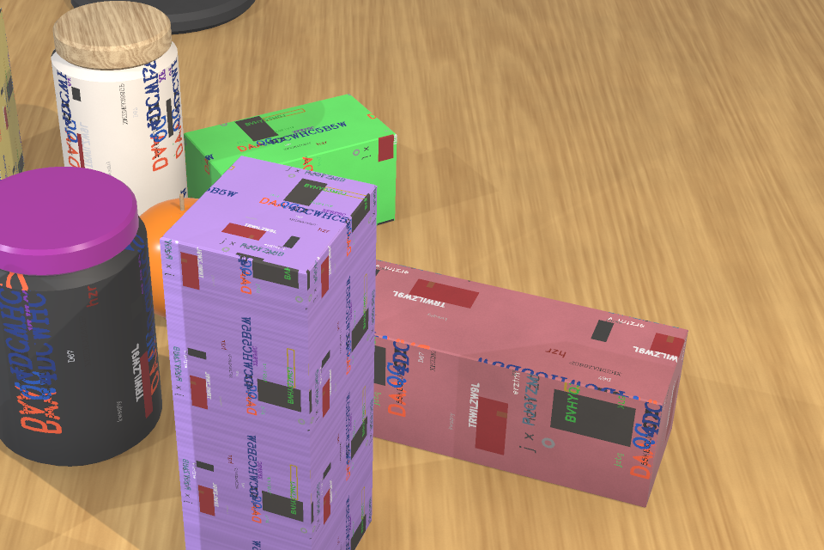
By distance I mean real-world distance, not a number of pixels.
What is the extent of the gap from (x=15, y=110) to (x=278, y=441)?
0.438 meters

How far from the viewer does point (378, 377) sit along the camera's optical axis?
759 millimetres

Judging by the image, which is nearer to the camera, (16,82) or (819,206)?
(819,206)

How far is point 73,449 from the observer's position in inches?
29.29

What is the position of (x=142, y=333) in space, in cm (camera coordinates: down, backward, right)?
(3.0, -73.7, -13.8)

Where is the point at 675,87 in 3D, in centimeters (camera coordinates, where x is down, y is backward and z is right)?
(-14.9, -114.3, 20.9)

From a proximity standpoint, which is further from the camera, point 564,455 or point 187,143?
point 187,143

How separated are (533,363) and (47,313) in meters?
0.241

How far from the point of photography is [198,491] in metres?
0.652

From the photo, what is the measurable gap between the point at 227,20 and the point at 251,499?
0.656 m

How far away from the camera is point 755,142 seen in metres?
1.071

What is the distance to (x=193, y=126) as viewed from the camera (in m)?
1.067

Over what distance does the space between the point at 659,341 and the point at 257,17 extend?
0.605 meters

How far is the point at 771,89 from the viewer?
1144 millimetres

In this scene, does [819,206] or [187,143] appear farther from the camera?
[819,206]

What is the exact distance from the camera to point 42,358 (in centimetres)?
71.0

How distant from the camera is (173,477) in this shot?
29.65 inches
